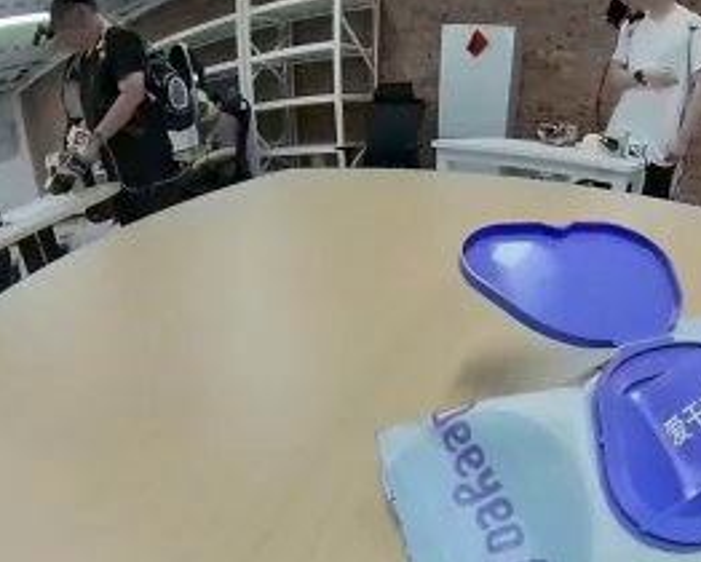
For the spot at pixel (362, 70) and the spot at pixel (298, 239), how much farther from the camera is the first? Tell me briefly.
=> by 3.53 m
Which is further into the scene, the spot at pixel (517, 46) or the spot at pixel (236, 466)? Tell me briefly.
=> The spot at pixel (517, 46).
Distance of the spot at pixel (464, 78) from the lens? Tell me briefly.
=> Close to 3.05 m.
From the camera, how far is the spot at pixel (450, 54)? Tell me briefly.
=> Around 3.04 m.
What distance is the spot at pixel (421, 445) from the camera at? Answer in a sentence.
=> It's about 0.13 m away.
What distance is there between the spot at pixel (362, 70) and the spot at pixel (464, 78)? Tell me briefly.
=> Roughly 1.30 m in a straight line.
